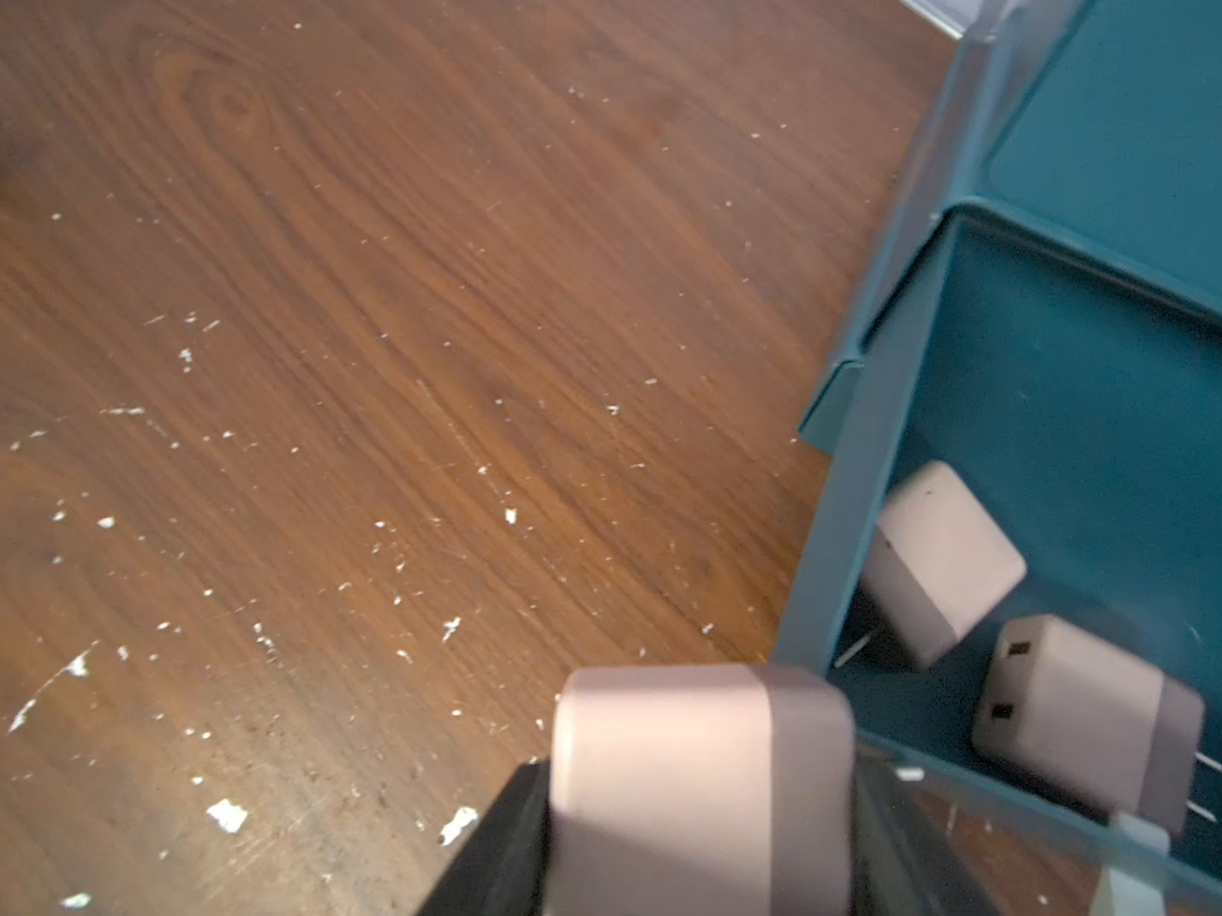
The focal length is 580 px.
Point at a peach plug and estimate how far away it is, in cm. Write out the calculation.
Pixel: (697, 752)
Opposite edges: (549, 821), (850, 821)
Span in the image = 850 - 549 = 301 px
Physical span ≈ 4.1 cm
Depth = focal length · physical span / span in the image = 580 · 4.1 / 301 = 7.9 cm
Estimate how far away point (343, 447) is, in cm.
26.9
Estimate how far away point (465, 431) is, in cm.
27.8
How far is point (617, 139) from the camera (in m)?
0.349
